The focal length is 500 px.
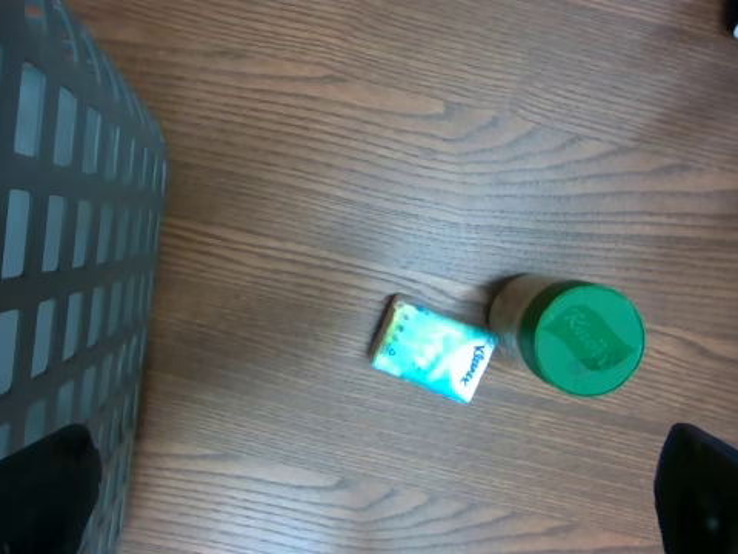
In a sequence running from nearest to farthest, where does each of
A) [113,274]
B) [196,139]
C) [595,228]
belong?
1. [113,274]
2. [196,139]
3. [595,228]

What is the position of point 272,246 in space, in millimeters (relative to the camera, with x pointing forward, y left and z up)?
(355, 69, 21)

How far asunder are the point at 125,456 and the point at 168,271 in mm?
126

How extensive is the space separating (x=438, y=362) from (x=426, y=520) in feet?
0.436

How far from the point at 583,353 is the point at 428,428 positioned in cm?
13.5

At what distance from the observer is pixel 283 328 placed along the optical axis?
360 millimetres

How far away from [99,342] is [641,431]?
1.245ft

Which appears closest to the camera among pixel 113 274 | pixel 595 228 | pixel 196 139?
pixel 113 274

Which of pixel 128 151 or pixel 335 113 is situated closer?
pixel 128 151

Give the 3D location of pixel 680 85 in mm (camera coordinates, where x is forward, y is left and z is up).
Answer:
(369, -225, 139)

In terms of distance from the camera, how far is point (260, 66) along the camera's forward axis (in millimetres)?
346

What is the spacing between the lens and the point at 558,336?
28.7 cm

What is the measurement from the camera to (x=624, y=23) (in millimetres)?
363

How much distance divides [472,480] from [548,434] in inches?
2.62

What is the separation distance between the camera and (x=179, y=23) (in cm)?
34.0

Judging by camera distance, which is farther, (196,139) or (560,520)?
(560,520)

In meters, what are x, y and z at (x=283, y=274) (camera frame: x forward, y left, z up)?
(0.357, 0.062, 0.002)

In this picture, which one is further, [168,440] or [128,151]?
[168,440]

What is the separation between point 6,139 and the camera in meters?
0.126

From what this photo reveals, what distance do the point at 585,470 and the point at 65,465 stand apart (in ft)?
1.275

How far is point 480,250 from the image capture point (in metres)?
0.367

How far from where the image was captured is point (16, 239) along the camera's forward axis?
0.452 feet

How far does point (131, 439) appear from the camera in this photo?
0.327m
